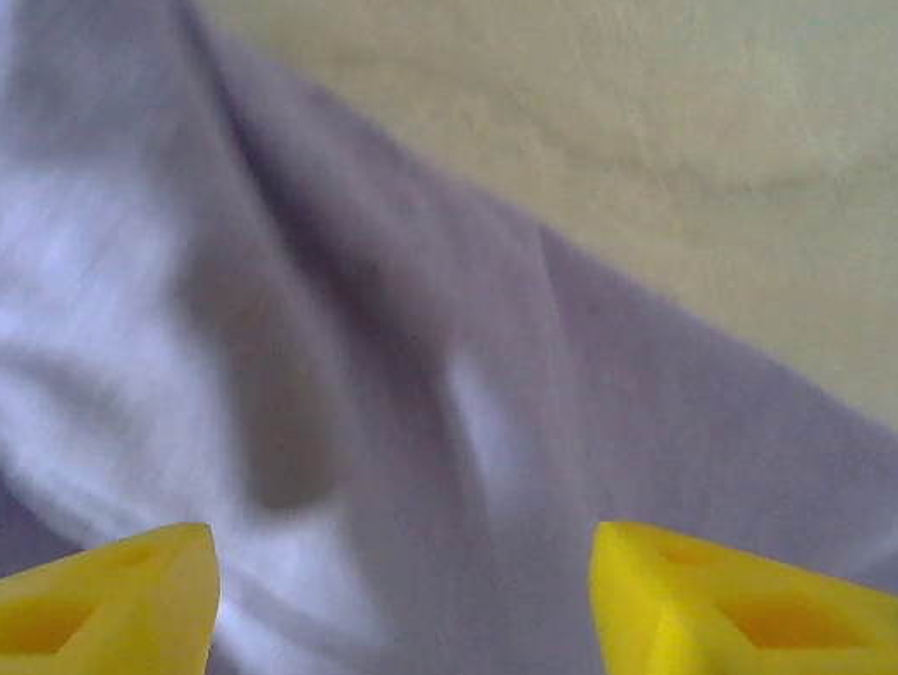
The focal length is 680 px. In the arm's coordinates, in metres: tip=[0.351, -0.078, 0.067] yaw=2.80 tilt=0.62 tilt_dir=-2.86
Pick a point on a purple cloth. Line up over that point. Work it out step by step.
Purple cloth: pixel (188, 297)
Where the gripper would land: (294, 469)
Error right in the image ≈ -0.018 m
Error up in the image ≈ 0.033 m
Image right, in the arm's axes = (cos(yaw), sin(yaw)) = (cos(2.80), sin(2.80)) = (-0.942, 0.335)
Image up, in the arm's axes = (-sin(yaw), cos(yaw)) = (-0.335, -0.942)
Move = error right * image right + error up * image up = -0.018 * (-0.942, 0.335) + 0.033 * (-0.335, -0.942) = (0.006, -0.037) m
Target = tip + move = (0.351, -0.078) + (0.006, -0.037) = (0.357, -0.115) m
Distance to move = sqrt(0.006^2 + (-0.037)^2) = 0.037 m
Lined up before the move (within 0.02 m)? 0.037 >= 0.02, so no
